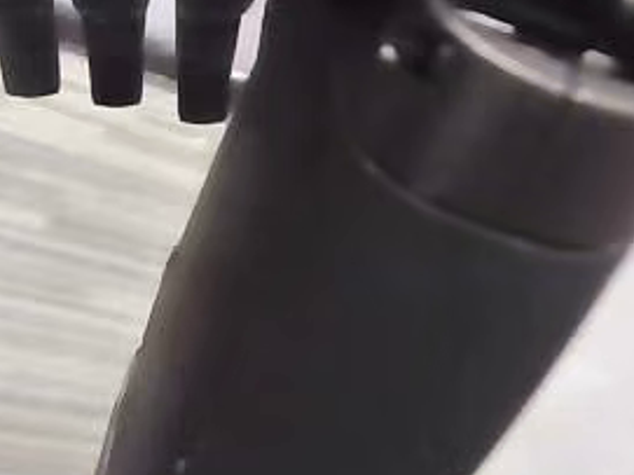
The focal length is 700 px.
Between pixel 628,73 and pixel 12,342, the nearer to the camera turns out to be pixel 628,73.
The direct distance between pixel 628,73 and pixel 221,307 works out to 1.4in.
Pixel 66,125 has a depth from the camera of 29.5in.
Pixel 221,307 sits 2.4in from the camera.
distance from pixel 66,125 to pixel 242,450 is roughly 29.5in
The distance from the camera to pixel 242,450 is 2.5in.
